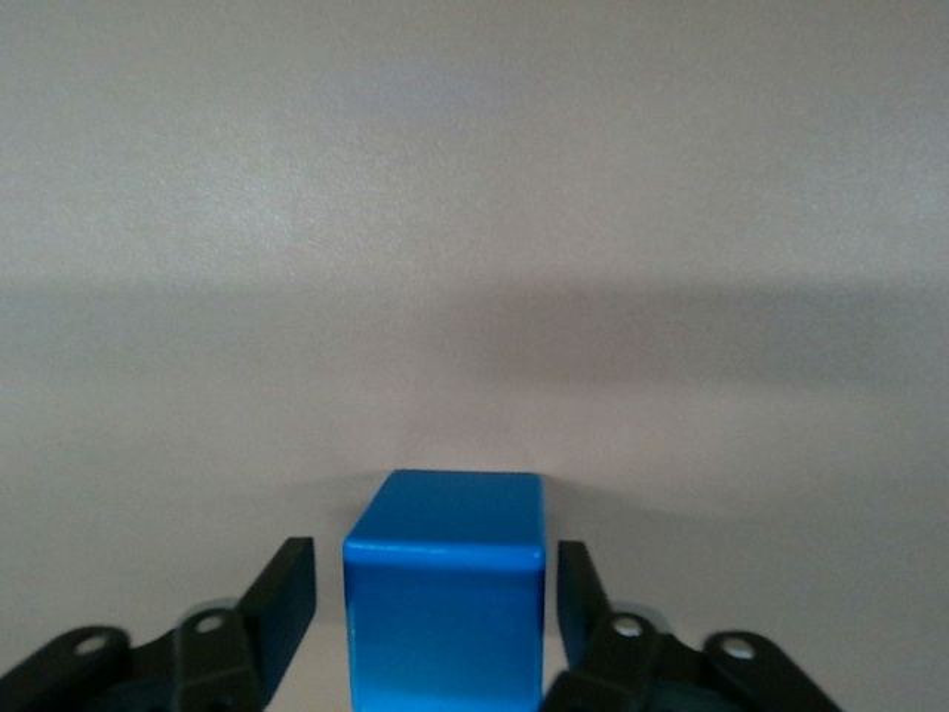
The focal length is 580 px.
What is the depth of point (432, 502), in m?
0.159
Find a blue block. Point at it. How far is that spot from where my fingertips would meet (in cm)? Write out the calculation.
Where the fingertips would meet: at (440, 567), depth ≈ 16.4 cm
Blue block: at (447, 552), depth ≈ 13.6 cm
Ahead = object depth - fingertip depth = 13.6 - 16.4 = -2.8 cm
Right of the fingertips ≈ 0.3 cm
Down from the fingertips ≈ -1.4 cm
Total distance = sqrt(ahead^2 + right^2 + down^2) = sqrt((-2.8)^2 + 0.3^2 + (-1.4)^2) = 3.1 cm
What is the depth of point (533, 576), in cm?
13.3
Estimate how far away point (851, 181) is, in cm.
15.7
